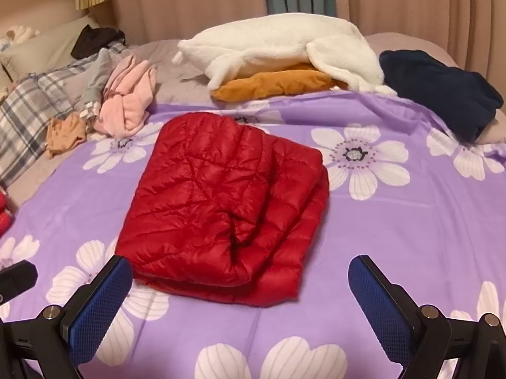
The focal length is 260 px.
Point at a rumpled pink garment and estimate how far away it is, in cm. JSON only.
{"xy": [126, 101], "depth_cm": 64.7}
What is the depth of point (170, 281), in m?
0.295
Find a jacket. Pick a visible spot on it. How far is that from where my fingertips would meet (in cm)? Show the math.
Where the fingertips would meet: at (250, 260), depth: about 12.9 cm
Jacket: at (227, 206), depth: about 28.1 cm
Forward = object depth - fingertip depth = 28.1 - 12.9 = 15.2 cm
Right of the fingertips: about -2.4 cm
Down from the fingertips: about -1.7 cm
Total distance = sqrt(forward^2 + right^2 + down^2) = sqrt(15.2^2 + (-2.4)^2 + (-1.7)^2) = 15.5 cm
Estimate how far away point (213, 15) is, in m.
1.082
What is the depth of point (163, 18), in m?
1.132
